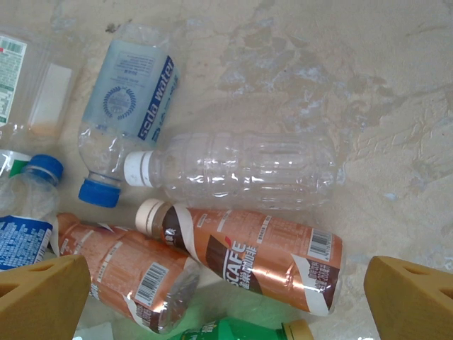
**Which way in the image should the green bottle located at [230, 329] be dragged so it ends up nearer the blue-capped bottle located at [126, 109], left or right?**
Left.

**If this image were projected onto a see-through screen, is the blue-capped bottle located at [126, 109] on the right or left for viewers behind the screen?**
Right.

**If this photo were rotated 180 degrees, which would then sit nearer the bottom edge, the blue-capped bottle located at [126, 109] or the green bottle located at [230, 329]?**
The blue-capped bottle.

